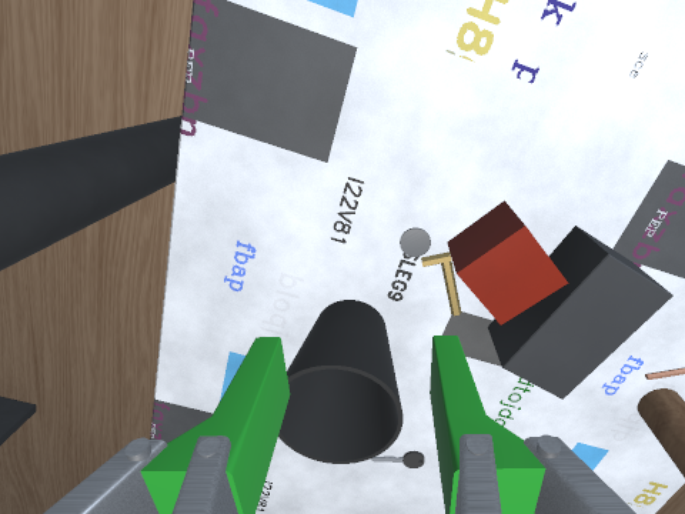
Ranking the cup at column 343, row 399 and the box at column 578, row 316 by depth, the farther comes out as the cup.
Ranking the hex key at column 447, row 277 and the cube at column 504, row 263 by depth, the farther comes out as the hex key.
Ranking the surface at column 143, row 223 and the surface at column 407, row 260 by depth, the farther comes out as the surface at column 143, row 223.
Ranking the surface at column 64, row 26 and the surface at column 641, row 43 by depth, the farther comes out as the surface at column 64, row 26.
Ranking the surface at column 7, row 383 and the coin at column 415, row 242 by depth, the farther comes out as the surface at column 7, row 383.
The distance from the camera to the surface at column 3, row 340 is 163.4 cm.
The camera sees the surface at column 346, row 447 at a depth of 27.8 cm.
